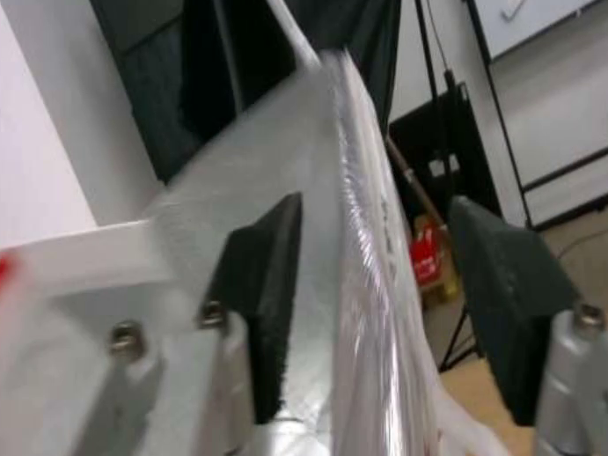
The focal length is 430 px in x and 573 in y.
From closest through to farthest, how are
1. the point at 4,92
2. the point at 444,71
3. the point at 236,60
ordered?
the point at 4,92 < the point at 236,60 < the point at 444,71

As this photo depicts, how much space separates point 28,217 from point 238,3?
58.4cm

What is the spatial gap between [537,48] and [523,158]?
473mm

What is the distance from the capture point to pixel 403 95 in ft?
7.864

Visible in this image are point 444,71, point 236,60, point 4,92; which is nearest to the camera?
point 4,92

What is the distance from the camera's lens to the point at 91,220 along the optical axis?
0.784 m

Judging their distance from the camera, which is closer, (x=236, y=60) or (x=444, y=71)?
(x=236, y=60)

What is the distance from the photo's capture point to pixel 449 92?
2323mm

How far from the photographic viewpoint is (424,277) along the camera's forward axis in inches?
91.47

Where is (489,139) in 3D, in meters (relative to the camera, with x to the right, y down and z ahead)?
(1.073, -0.382, 2.366)

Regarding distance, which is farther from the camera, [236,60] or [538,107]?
[538,107]

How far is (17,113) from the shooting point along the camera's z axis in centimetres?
78.2

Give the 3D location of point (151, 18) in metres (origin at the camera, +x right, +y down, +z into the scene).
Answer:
(-0.303, -0.316, 0.871)

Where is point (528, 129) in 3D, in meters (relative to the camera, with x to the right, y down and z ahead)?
(1.319, -0.432, 2.384)

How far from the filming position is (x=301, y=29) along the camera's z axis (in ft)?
3.497

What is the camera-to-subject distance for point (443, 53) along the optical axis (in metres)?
2.292

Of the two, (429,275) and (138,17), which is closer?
(138,17)

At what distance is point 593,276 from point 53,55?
220.1 cm

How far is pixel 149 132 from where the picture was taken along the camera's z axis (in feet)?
2.728

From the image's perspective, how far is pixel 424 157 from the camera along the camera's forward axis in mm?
2514

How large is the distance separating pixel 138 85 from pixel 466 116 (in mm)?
1975

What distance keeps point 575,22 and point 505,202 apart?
828 millimetres

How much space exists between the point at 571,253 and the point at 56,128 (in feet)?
7.720
